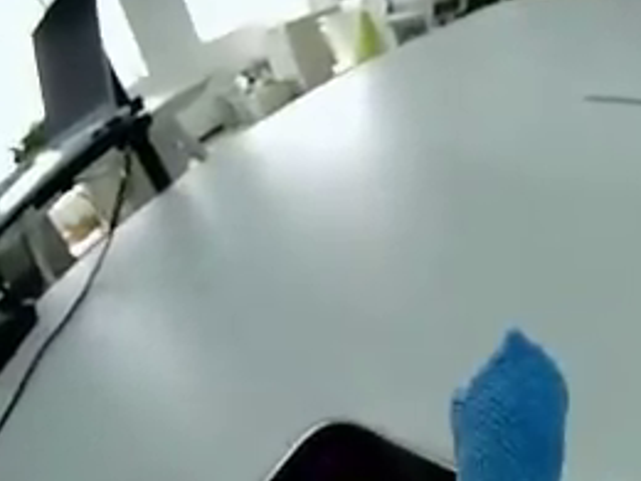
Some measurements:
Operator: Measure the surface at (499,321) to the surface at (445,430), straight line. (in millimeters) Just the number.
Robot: 55
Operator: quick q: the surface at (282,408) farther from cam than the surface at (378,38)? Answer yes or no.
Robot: no
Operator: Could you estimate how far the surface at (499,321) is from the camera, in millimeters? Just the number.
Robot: 200
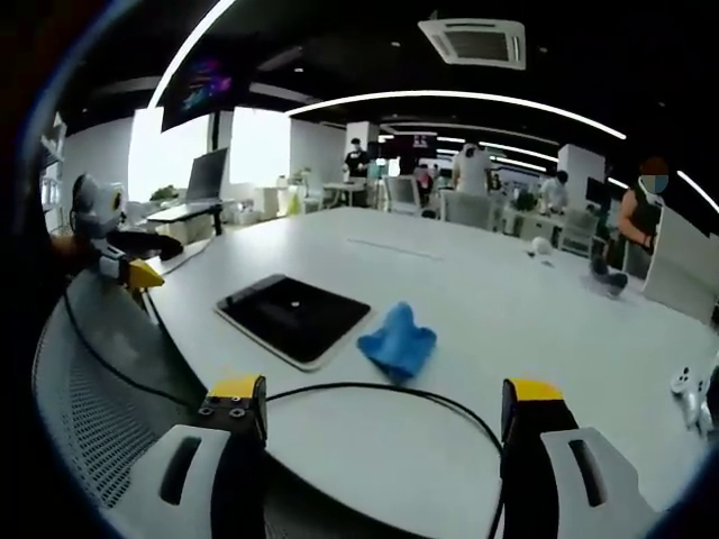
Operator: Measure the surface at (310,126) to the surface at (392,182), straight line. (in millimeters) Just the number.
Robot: 4462
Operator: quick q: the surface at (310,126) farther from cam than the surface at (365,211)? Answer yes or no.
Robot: yes
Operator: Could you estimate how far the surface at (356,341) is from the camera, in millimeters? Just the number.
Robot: 302
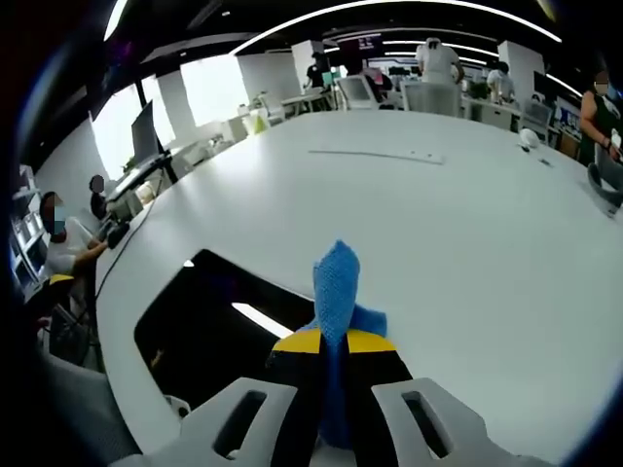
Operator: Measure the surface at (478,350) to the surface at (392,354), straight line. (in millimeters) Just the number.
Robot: 93
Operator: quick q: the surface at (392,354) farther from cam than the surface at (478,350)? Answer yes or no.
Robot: no
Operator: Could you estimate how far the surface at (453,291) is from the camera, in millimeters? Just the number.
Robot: 144
